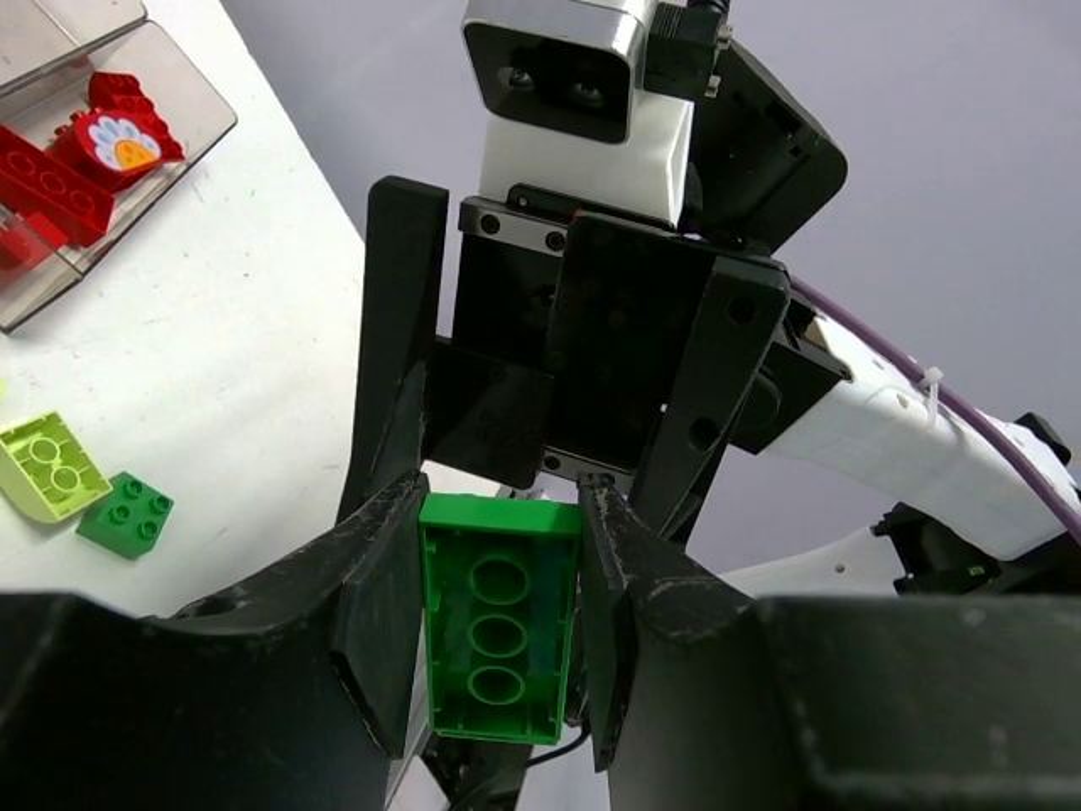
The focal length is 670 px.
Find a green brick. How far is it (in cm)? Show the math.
Location: (125, 522)
Endpoints: (110, 547), (142, 482)
Apparent span = √((142 - 110)² + (547 - 482)²) = 72 px
Actual span ≈ 3.5 cm
Depth = focal length · actual span / apparent span = 670 · 3.5 / 72 = 32.6 cm
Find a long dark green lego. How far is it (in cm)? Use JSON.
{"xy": [500, 556], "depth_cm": 12.9}
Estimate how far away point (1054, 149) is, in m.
0.54
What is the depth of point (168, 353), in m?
0.42
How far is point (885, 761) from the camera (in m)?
0.03
